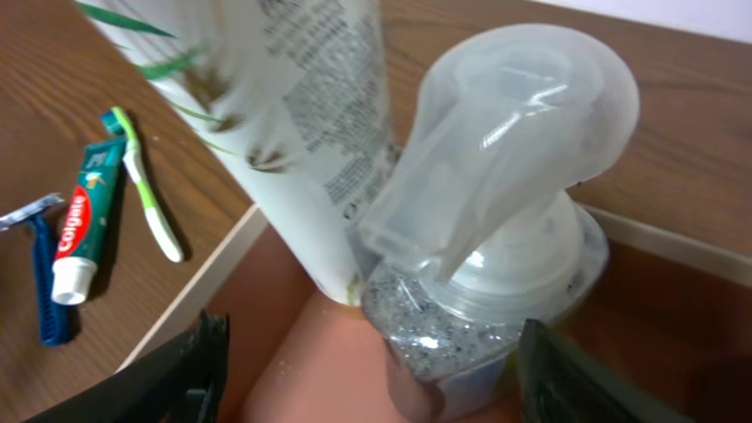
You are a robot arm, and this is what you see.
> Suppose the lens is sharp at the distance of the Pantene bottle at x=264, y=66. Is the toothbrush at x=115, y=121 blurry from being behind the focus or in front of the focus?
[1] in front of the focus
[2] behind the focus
2
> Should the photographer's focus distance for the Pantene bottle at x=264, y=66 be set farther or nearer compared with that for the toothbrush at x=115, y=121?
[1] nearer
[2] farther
1
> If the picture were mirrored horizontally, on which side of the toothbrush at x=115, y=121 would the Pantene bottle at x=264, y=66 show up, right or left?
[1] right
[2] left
2
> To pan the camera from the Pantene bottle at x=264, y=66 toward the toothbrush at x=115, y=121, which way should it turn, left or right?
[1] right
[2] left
2
